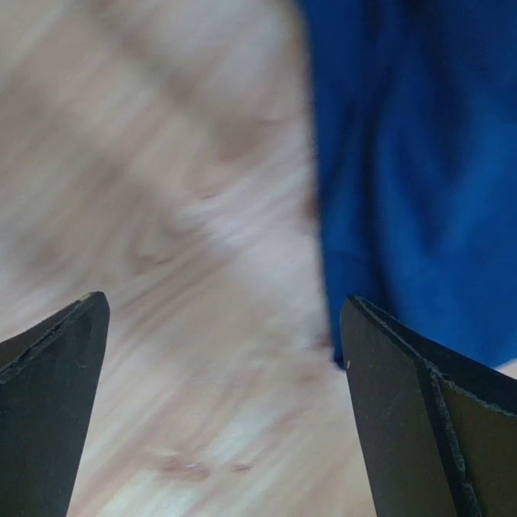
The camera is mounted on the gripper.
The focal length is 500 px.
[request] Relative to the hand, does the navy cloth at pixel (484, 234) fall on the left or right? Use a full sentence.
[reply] To grasp the navy cloth at pixel (484, 234), the jaws have to slide right.
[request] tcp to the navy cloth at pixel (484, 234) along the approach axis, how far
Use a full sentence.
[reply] The fingertips would draw level with the navy cloth at pixel (484, 234) after a forward move of 2.4 in.
